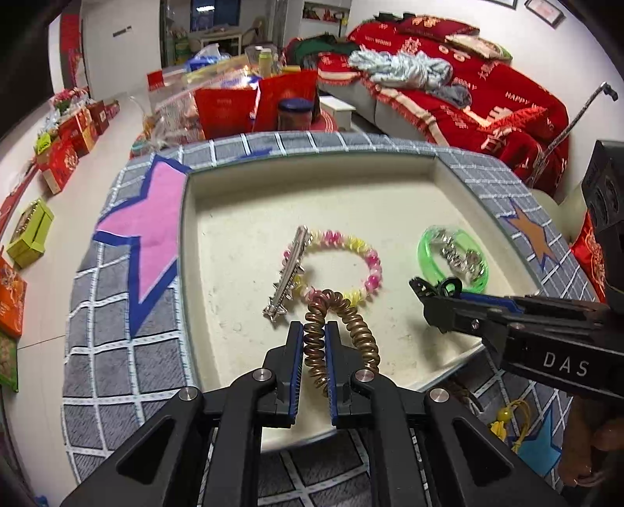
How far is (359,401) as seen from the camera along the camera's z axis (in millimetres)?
70

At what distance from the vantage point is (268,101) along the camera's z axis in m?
0.47

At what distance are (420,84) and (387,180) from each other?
51.85 inches

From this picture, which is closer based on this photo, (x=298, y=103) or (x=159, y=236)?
(x=159, y=236)

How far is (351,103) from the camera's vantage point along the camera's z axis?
1430mm

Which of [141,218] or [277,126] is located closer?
[141,218]

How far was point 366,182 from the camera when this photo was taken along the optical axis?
0.24 m

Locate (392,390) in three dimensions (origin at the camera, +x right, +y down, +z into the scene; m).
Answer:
(0.026, 0.041, 0.069)

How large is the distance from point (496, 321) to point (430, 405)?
57 millimetres

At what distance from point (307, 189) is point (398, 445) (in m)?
0.22

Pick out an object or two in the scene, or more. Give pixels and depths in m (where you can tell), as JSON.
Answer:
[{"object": "silver hair clip", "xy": [289, 273], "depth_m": 0.151}, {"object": "bronze spiral hair tie", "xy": [351, 324]}, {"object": "cream tray", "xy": [242, 195], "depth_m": 0.205}, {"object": "green bangle", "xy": [452, 257]}, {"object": "red-covered sofa", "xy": [488, 98], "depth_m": 0.933}, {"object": "mat", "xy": [117, 312], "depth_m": 0.134}]

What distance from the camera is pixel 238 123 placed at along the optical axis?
1.598 feet

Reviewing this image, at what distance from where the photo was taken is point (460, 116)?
34.73 inches

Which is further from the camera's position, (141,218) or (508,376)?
(141,218)

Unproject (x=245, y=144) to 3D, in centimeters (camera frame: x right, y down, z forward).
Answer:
(-8.7, -15.4, 26.6)

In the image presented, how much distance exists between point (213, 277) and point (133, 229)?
0.351ft

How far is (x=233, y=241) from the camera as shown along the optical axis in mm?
181

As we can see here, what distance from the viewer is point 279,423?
6.6 centimetres
